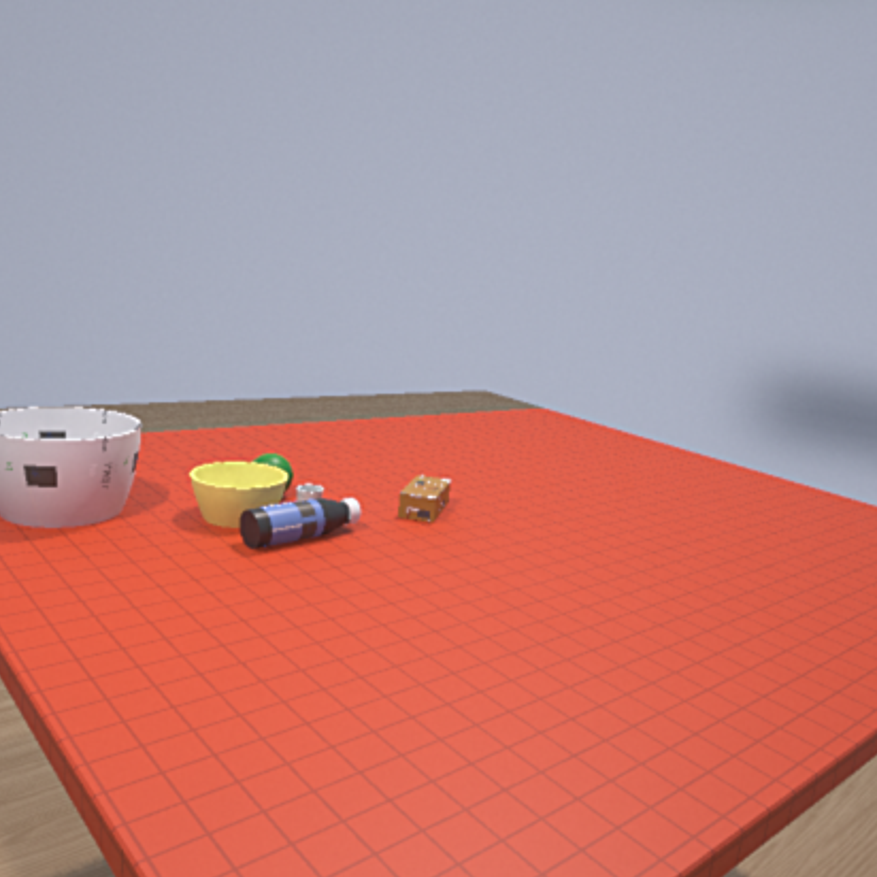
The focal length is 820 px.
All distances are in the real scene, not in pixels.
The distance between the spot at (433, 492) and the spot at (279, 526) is 22.4 centimetres.
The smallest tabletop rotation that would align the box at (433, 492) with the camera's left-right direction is 77°.
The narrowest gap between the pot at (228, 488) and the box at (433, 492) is 13.9 centimetres.
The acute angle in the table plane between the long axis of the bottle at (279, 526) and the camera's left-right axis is 42°.
